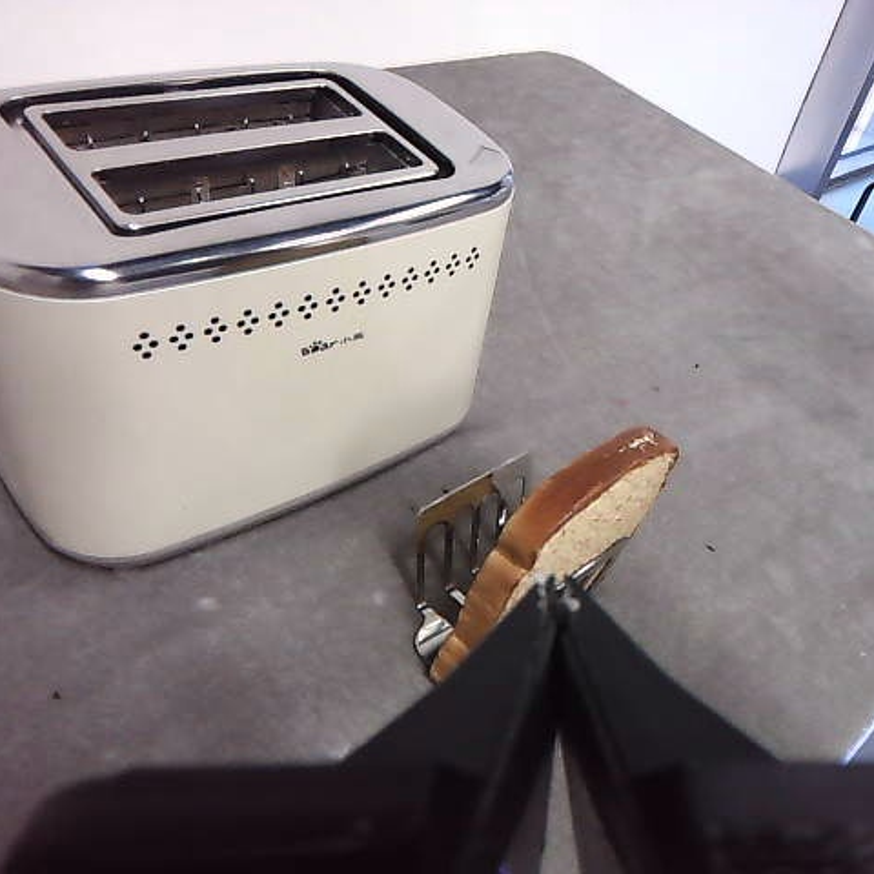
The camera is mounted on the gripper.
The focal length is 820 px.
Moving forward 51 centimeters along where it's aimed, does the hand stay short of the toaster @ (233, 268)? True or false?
false
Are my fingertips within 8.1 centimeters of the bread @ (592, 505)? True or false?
false
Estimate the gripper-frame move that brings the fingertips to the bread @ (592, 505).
right: 1.4 centimeters, down: 6.7 centimeters, forward: 18.0 centimeters
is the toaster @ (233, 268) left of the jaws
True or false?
true
